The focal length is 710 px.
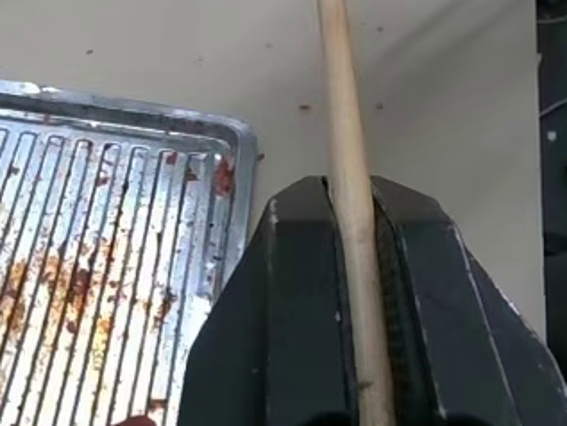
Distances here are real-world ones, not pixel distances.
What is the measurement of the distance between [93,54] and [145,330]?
0.158 meters

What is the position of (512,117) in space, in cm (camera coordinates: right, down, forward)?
(11.7, -4.9, 35.5)

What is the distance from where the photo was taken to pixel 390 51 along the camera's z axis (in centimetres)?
37.3

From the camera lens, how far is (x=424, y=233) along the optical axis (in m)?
0.075

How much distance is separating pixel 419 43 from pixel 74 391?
248 millimetres

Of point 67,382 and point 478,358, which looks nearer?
point 478,358

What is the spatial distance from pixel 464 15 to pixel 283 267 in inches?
14.15

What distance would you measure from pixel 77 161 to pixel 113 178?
0.061 ft

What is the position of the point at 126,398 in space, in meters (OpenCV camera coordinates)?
(-0.057, 0.066, 0.257)

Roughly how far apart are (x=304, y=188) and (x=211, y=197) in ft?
0.730

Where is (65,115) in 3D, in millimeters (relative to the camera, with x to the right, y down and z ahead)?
(-102, -46, 326)

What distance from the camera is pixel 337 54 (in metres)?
0.112

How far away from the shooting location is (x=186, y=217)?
0.992 feet

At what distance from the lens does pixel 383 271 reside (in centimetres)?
7.6

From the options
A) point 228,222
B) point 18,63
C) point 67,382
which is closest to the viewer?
point 67,382

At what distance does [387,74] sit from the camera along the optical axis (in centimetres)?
36.4

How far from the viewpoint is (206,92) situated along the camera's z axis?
0.346 m

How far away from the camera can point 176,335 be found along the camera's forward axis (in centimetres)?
27.3

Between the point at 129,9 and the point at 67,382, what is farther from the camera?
the point at 129,9

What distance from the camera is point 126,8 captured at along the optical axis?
1.238 ft

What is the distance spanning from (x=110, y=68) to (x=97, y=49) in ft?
0.053

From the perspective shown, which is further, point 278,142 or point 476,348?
point 278,142

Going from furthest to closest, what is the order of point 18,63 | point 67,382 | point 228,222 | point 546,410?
point 18,63, point 228,222, point 67,382, point 546,410
